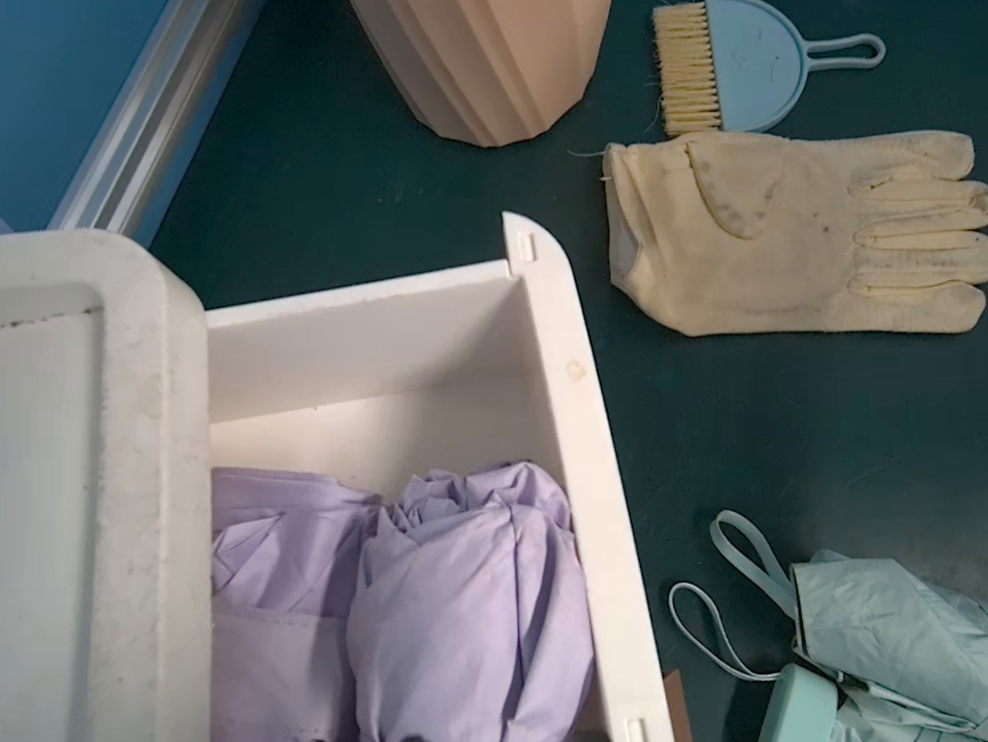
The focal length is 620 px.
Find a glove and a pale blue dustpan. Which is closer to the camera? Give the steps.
Glove: at (769, 233), depth ≈ 41.4 cm
Pale blue dustpan: at (764, 62), depth ≈ 45.6 cm
Compare the depths: 41.4 < 45.6
Closer: glove
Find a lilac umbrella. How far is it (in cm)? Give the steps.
Pixel: (472, 640)
Edge pixels: (356, 681), (588, 681)
Span in the image = 588 − 356 = 232 px
Actual span ≈ 5.8 cm
Depth = focal length × actual span / span in the image = 620 × 5.8 / 232 = 15.5 cm
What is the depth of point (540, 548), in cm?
15.7
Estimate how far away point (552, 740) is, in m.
0.148
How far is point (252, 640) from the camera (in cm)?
17.6
